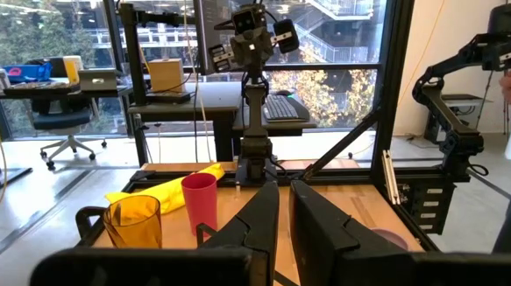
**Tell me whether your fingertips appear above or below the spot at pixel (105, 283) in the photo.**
above

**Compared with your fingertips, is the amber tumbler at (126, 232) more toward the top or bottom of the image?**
bottom

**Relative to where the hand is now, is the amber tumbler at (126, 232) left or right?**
left

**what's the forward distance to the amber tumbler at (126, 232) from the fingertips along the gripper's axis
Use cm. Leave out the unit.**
28.1

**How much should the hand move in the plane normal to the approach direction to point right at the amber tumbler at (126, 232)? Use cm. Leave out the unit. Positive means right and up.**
-22.3, -23.2

